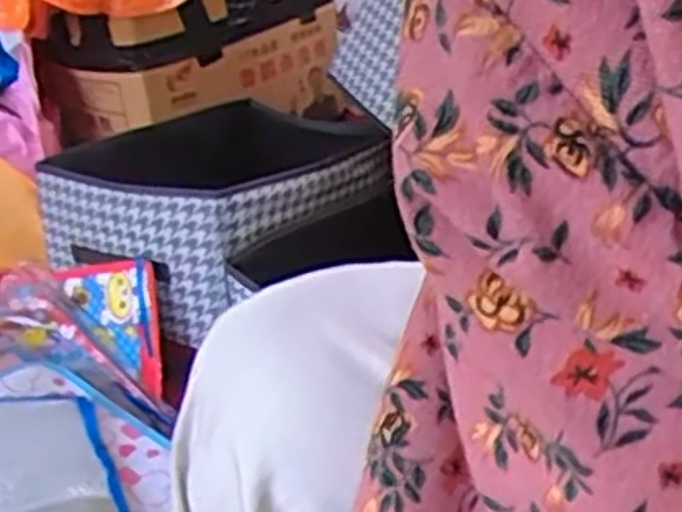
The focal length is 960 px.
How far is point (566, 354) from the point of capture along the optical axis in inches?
8.11

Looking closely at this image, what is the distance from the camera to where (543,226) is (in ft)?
0.611

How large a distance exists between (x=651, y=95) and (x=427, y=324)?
139 mm

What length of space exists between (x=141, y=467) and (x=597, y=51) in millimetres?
835

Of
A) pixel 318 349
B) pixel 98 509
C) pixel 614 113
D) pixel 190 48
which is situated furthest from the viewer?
pixel 190 48

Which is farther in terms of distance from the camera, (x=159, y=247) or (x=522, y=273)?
(x=159, y=247)

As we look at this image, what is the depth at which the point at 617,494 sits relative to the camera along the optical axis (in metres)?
0.207

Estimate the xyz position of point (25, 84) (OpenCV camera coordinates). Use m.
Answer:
(-0.486, -0.264, 1.461)

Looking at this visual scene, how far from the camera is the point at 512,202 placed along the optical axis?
185 mm

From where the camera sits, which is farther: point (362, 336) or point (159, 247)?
point (159, 247)

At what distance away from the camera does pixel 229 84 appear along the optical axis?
1482 millimetres

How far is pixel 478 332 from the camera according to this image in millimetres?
212

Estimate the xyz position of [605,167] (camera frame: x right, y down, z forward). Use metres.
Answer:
(0.049, -0.017, 0.181)

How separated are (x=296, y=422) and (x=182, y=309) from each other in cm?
75.8

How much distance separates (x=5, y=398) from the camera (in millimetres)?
974

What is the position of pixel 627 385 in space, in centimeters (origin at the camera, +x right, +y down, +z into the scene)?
(6.0, 2.7, 20.6)

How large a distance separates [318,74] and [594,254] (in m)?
1.483

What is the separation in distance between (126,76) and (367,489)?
3.983 feet

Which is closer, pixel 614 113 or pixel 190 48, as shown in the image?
pixel 614 113

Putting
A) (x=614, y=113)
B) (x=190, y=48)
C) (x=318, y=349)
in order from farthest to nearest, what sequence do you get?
(x=190, y=48) > (x=318, y=349) > (x=614, y=113)

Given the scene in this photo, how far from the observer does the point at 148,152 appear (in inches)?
50.25

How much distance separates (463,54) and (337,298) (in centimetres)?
17.0

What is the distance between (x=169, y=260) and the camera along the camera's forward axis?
1.047 meters
